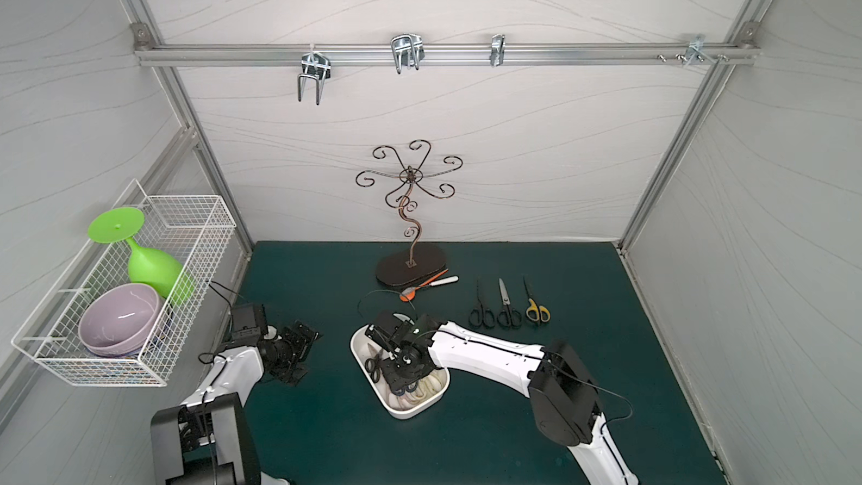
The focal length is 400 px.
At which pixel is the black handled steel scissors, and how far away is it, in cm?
(510, 317), 105.8 cm
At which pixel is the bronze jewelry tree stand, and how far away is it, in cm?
(414, 264), 116.9 cm
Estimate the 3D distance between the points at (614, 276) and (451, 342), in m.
0.762
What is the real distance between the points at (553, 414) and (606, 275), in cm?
76.9
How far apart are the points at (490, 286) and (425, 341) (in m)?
0.535
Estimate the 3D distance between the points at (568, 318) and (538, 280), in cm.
14.8
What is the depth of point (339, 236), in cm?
124.1
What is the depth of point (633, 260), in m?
1.261
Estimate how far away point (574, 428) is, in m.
0.533
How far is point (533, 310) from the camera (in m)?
1.079
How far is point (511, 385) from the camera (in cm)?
56.5
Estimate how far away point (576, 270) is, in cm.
118.4
